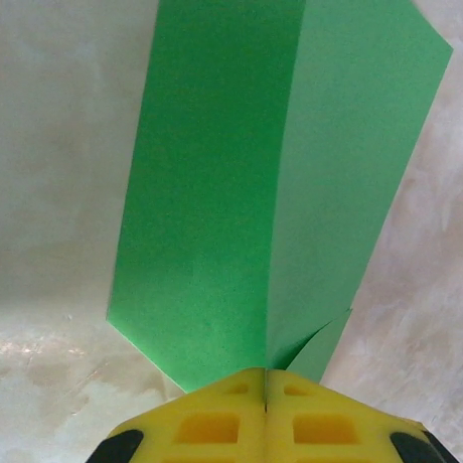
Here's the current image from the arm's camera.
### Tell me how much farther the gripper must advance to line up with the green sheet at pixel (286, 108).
Around 48 mm.

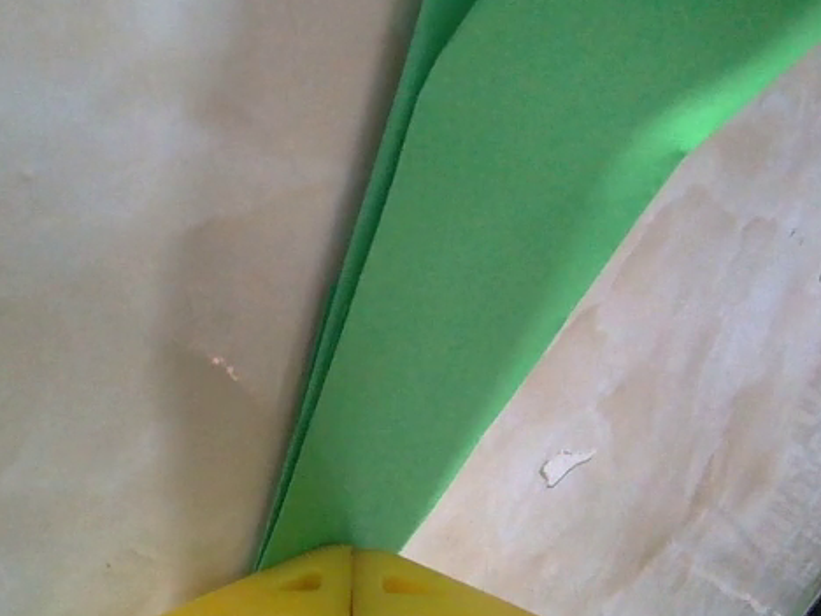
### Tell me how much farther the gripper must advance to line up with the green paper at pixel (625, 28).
Around 24 mm.

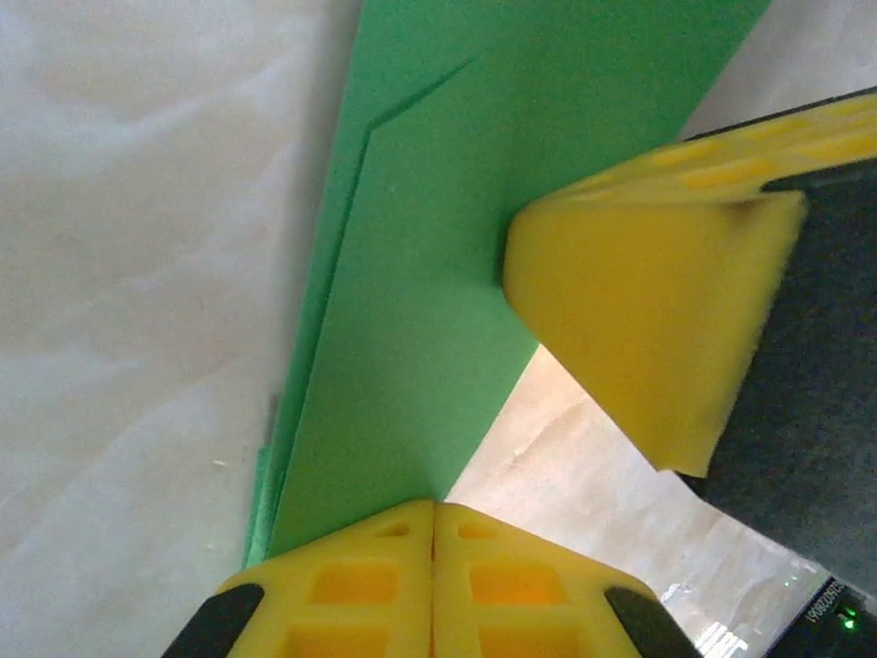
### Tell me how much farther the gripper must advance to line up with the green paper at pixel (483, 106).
Around 8 mm.

